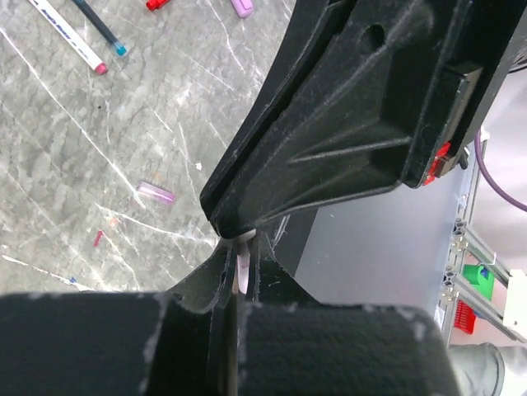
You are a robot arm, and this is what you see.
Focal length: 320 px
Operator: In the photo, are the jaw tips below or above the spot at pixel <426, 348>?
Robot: Above
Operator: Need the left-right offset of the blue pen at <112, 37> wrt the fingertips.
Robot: 157 mm left
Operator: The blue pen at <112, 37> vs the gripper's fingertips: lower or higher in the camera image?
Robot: Higher
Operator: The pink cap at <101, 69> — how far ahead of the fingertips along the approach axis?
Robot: 231 mm
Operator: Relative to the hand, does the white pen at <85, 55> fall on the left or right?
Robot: Left
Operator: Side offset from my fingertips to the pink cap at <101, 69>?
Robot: 164 mm left
